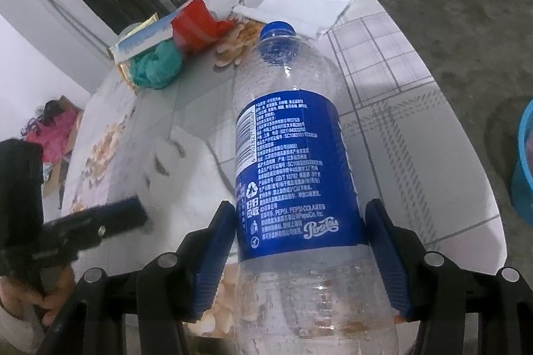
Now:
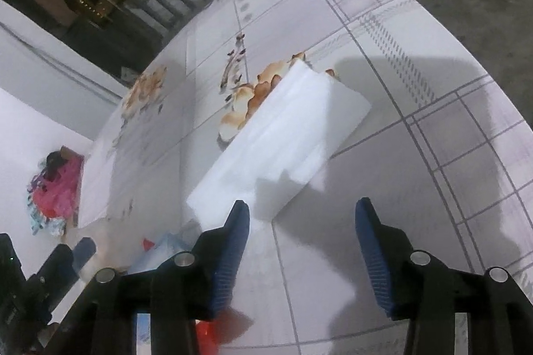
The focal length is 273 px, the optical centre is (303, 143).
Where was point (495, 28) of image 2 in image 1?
[469, 36]
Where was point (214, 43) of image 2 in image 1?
[223, 2]
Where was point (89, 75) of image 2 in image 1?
[99, 35]
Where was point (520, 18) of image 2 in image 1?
[495, 31]
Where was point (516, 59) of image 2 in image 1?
[483, 64]
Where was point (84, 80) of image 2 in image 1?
[94, 39]
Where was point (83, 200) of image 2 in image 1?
[84, 126]
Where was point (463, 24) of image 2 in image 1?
[441, 30]
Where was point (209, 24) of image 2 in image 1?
out of view
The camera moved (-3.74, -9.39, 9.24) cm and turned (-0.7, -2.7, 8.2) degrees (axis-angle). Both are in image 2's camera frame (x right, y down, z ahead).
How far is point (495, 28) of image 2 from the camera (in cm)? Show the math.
Same point in image 1: (469, 36)
Lens distortion: too large to triangulate
Depth by eye ≈ 57.6 cm
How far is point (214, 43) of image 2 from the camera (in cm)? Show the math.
Same point in image 1: (223, 2)
Lens distortion: too large to triangulate
Depth by eye ≈ 30.4 cm
